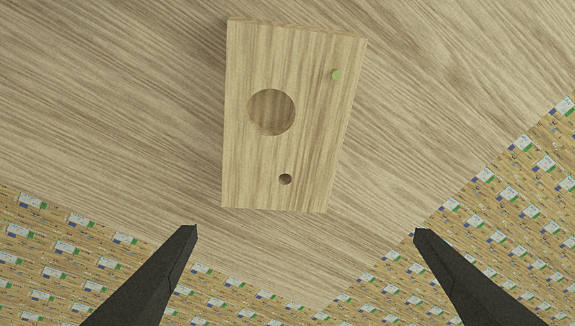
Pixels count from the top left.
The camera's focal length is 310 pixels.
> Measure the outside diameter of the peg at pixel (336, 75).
0.7 centimeters
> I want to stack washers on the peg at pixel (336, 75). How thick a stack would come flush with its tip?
0.7 centimeters
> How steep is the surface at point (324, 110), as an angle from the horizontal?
0°
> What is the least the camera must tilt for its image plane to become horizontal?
30°
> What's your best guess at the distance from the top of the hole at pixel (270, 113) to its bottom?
1.7 centimeters
